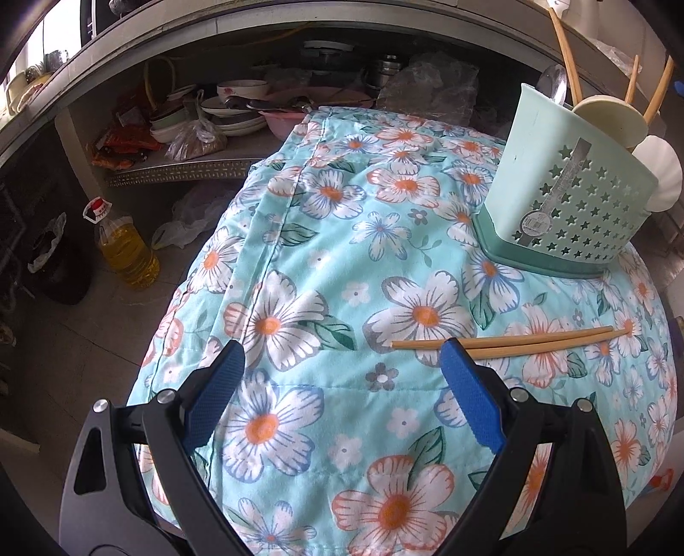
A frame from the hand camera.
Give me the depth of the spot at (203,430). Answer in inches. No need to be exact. ~3 in.
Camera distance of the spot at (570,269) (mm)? ~182 mm.
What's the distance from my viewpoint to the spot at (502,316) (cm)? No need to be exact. ~17 cm.
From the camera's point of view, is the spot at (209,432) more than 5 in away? No.
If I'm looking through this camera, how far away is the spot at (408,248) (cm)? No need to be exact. ~19 cm.
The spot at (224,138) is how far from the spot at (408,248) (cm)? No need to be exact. ~60 cm.
